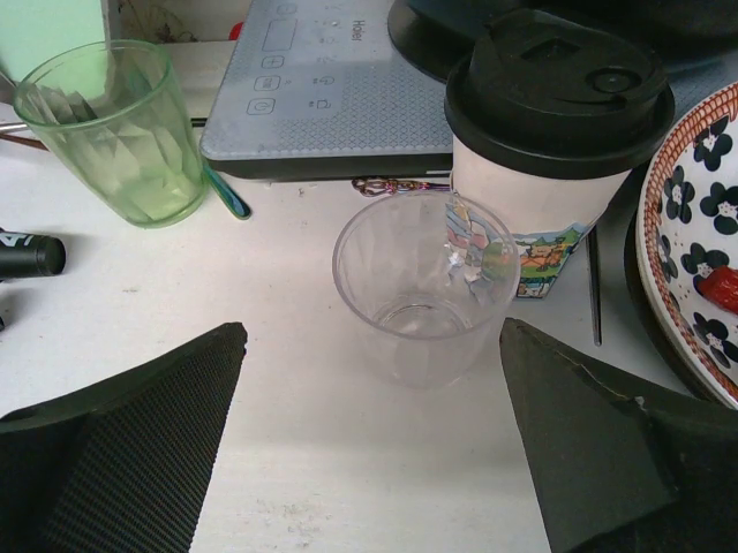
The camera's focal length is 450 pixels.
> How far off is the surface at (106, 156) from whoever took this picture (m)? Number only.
0.240
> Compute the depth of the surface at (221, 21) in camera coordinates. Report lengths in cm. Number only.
46.1
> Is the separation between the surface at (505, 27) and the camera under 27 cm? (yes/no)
Yes
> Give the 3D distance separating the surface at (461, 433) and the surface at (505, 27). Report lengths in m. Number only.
0.179
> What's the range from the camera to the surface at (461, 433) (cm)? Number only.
21.3
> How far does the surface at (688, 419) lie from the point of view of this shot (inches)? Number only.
2.6
